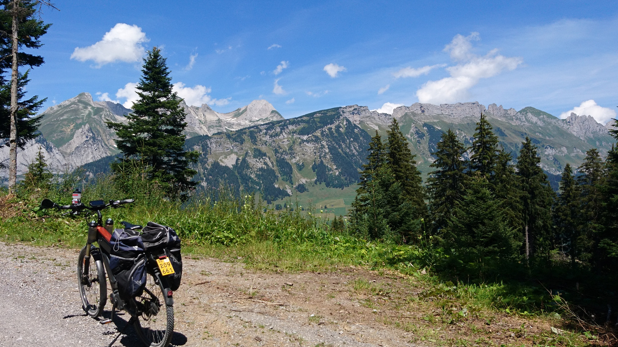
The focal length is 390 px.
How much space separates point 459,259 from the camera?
26.1 ft

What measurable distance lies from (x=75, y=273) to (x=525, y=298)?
7.53 meters

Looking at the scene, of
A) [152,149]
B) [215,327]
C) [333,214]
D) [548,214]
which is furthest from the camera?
[548,214]

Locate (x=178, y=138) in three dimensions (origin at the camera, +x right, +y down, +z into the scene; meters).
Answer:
(-9.68, -2.54, 27.79)

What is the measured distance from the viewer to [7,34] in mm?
14004

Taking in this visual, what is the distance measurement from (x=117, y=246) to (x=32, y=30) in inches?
1093

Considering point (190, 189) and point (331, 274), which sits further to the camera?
point (190, 189)

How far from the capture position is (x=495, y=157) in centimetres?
4734

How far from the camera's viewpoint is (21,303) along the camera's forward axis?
4.98 m

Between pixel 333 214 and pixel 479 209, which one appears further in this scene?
pixel 479 209

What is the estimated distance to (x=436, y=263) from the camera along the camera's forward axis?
26.6 feet

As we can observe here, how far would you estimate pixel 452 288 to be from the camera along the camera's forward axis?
694 cm

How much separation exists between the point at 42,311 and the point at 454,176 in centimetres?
4723

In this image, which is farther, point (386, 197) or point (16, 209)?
point (386, 197)

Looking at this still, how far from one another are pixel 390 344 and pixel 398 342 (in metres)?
0.16

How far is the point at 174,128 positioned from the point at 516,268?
2577 cm

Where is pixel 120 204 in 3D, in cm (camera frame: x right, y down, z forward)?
(-235, 38, 463)

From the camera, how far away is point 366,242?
1015 cm

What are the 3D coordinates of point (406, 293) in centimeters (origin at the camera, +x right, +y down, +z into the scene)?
(160, 201, 675)

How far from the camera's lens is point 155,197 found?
11724 mm

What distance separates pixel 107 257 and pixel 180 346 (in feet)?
4.35

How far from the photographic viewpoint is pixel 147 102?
93.8ft

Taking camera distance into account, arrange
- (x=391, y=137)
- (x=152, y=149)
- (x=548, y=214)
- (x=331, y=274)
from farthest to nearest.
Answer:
(x=548, y=214) → (x=391, y=137) → (x=152, y=149) → (x=331, y=274)
